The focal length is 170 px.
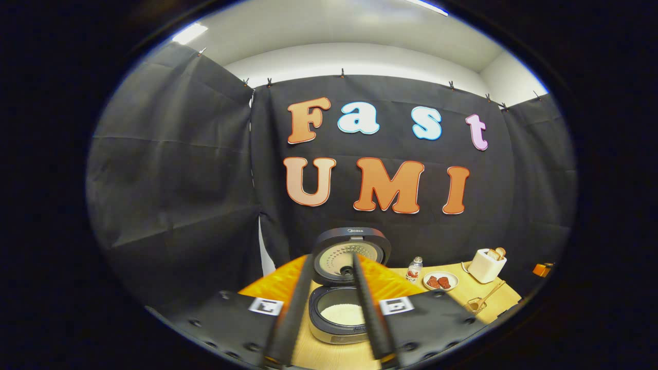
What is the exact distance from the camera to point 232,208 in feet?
2.56

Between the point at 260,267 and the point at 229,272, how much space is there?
406 mm

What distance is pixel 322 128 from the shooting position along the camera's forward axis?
90.0cm

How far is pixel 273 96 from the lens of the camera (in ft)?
3.19

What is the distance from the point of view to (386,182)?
82.1 cm

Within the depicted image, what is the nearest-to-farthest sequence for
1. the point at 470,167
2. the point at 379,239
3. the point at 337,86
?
the point at 379,239 < the point at 470,167 < the point at 337,86

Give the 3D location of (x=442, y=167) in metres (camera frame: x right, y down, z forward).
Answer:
(0.617, -0.119, 0.737)

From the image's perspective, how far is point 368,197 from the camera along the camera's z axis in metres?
0.85

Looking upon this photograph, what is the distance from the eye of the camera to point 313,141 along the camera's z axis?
916mm

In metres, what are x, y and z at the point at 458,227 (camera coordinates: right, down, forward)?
(0.744, 0.269, 0.707)

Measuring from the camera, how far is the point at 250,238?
0.92m

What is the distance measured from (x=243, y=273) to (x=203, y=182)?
0.69 meters

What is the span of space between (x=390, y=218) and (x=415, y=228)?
16.1 cm

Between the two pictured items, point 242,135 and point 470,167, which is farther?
point 242,135

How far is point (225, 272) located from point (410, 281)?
933mm

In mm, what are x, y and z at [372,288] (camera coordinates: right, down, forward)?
(27, 74, 84)

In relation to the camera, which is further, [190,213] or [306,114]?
[306,114]

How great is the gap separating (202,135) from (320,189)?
713mm

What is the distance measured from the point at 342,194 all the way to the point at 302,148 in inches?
15.22

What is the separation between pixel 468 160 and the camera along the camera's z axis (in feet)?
2.26

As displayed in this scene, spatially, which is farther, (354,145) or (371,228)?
(354,145)

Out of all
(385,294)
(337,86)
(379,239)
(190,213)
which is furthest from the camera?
(337,86)

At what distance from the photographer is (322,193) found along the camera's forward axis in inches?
35.93
